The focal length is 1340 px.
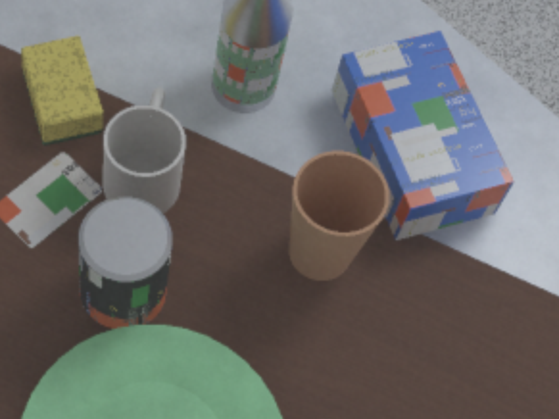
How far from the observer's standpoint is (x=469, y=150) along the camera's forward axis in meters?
1.173

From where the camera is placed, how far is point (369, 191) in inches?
43.86

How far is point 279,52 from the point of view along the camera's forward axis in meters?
1.168

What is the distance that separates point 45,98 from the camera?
3.852 ft

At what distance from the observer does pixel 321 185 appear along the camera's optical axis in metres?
1.132

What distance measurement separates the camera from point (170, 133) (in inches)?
45.45

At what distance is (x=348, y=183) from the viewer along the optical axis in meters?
1.128

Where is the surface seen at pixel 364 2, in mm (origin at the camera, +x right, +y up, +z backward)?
(80, 199, -1310)

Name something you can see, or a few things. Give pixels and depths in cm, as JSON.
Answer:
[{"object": "cup", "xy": [339, 206], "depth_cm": 115.8}, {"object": "mug", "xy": [145, 150], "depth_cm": 119.9}, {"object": "bottle", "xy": [252, 37], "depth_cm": 112.9}]

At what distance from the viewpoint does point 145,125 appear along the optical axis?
3.806ft
